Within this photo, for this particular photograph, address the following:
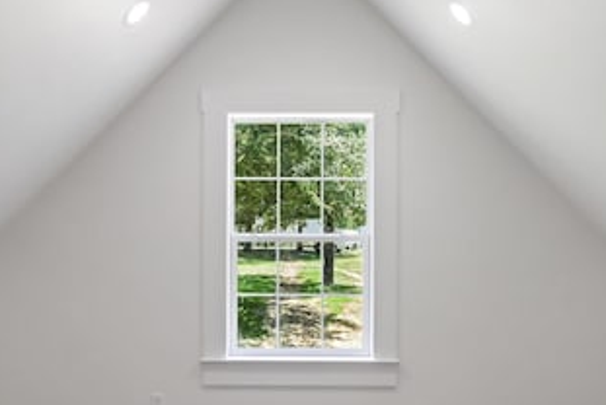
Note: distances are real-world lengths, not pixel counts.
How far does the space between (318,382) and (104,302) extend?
1320mm

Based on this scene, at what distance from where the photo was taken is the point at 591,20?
271cm

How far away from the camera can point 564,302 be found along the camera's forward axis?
14.4 feet

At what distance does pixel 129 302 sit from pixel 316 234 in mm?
1156

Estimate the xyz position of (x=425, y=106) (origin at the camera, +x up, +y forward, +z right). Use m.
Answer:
(0.55, 4.52, 0.71)

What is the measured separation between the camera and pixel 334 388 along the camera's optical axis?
14.3 ft

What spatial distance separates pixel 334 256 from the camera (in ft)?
15.0

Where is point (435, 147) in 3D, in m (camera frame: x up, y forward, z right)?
(0.31, 4.49, 0.77)

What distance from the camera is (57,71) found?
344 centimetres

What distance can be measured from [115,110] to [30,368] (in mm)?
1565

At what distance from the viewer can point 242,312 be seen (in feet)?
15.1

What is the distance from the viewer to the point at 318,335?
455cm

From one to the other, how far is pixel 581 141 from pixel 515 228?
991mm

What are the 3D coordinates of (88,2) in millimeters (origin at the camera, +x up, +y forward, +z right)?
(793, 3220, -857)

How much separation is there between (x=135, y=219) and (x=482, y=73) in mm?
2086

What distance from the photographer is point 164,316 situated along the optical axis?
4.44 metres

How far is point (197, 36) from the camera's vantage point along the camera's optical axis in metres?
4.53

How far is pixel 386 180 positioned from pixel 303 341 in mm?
1075
